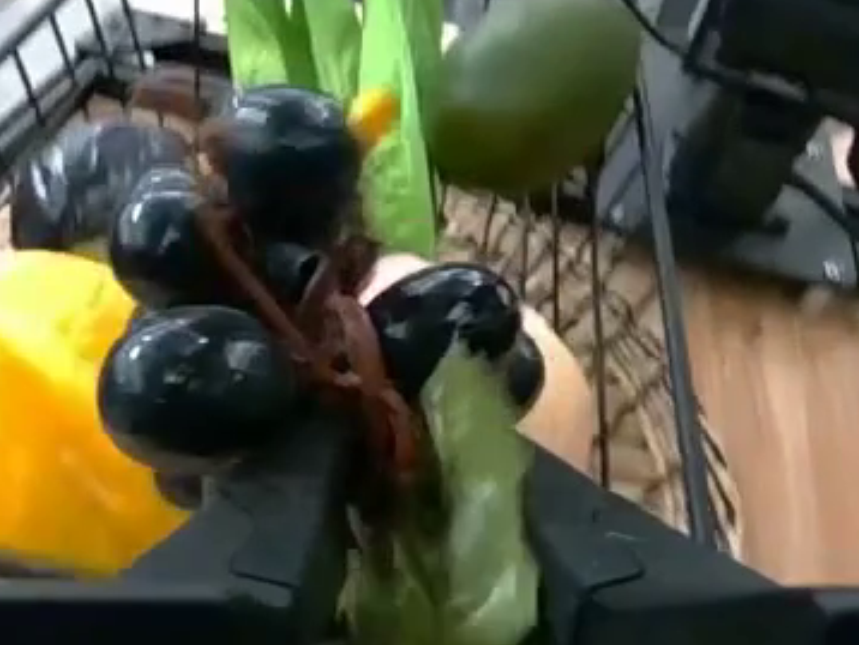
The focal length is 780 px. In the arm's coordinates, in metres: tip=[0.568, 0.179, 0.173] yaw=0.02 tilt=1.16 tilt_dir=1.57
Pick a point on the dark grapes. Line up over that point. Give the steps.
Dark grapes: at (248, 274)
Going straight down, the gripper lands at: (400, 431)
Error right in the picture ≈ -0.022 m
Error up in the picture ≈ 0.018 m
Picture right, in the arm's axes = (cos(yaw), sin(yaw)) = (cos(0.02), sin(0.02)) = (1.000, 0.020)
Picture up, in the arm's axes = (-sin(yaw), cos(yaw)) = (-0.020, 1.000)
Move = error right * picture right + error up * picture up = -0.022 * (1.000, 0.020) + 0.018 * (-0.020, 1.000) = (-0.022, 0.018) m
Target = tip + move = (0.568, 0.179) + (-0.022, 0.018) = (0.546, 0.197) m
Length of the move = sqrt((-0.022)^2 + 0.018^2) = 0.028 m
Lined up before moving (within 0.02 m)? 0.028 >= 0.02, so no
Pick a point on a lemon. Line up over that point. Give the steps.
Lemon: at (15, 416)
Going straight down, the gripper lands at: (400, 431)
Error right in the picture ≈ -0.076 m
Error up in the picture ≈ 0.039 m
Picture right, in the arm's axes = (cos(yaw), sin(yaw)) = (cos(0.02), sin(0.02)) = (1.000, 0.020)
Picture up, in the arm's axes = (-sin(yaw), cos(yaw)) = (-0.020, 1.000)
Move = error right * picture right + error up * picture up = -0.076 * (1.000, 0.020) + 0.039 * (-0.020, 1.000) = (-0.077, 0.037) m
Target = tip + move = (0.568, 0.179) + (-0.077, 0.037) = (0.491, 0.216) m
Length of the move = sqrt((-0.077)^2 + 0.037^2) = 0.085 m
Lined up before moving (within 0.02 m)? 0.085 >= 0.02, so no
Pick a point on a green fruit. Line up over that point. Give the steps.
Green fruit: at (529, 87)
Going straight down, the gripper lands at: (400, 431)
Error right in the picture ≈ 0.057 m
Error up in the picture ≈ 0.167 m
Picture right, in the arm's axes = (cos(yaw), sin(yaw)) = (cos(0.02), sin(0.02)) = (1.000, 0.020)
Picture up, in the arm's axes = (-sin(yaw), cos(yaw)) = (-0.020, 1.000)
Move = error right * picture right + error up * picture up = 0.057 * (1.000, 0.020) + 0.167 * (-0.020, 1.000) = (0.054, 0.168) m
Target = tip + move = (0.568, 0.179) + (0.054, 0.168) = (0.622, 0.347) m
Length of the move = sqrt(0.054^2 + 0.168^2) = 0.176 m
Lined up before moving (within 0.02 m)? 0.176 >= 0.02, so no
